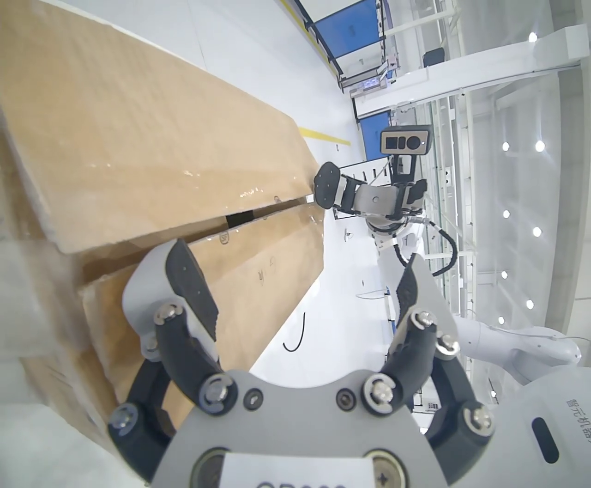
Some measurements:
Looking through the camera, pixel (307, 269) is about 32 cm away.
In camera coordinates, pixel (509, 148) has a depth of 584 cm.
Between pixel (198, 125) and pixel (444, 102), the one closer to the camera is pixel (198, 125).
